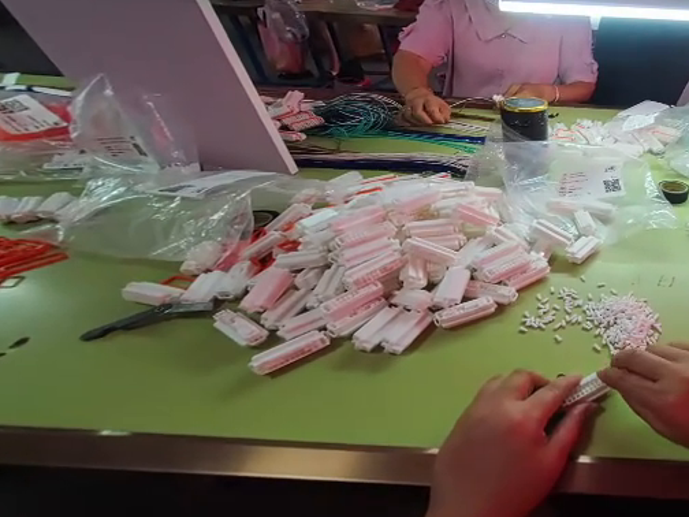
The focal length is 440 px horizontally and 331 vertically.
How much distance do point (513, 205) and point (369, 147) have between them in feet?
1.23

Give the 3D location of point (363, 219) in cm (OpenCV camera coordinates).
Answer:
(1.5, -5.2, 50.9)

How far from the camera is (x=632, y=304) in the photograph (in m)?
0.39

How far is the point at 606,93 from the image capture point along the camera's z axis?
96.1cm

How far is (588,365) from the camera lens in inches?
14.46

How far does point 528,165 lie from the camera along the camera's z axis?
539 millimetres

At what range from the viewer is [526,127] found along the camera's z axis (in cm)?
55.3

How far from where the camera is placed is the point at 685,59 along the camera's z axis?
2.805ft

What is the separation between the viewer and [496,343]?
423 mm

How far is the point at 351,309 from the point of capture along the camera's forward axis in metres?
0.48

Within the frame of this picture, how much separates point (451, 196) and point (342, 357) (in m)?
0.24

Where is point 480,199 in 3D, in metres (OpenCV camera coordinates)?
(0.137, -0.088, 0.523)

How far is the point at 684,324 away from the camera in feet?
1.18

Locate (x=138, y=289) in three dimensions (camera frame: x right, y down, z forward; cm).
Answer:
(-17.6, 3.5, 61.0)
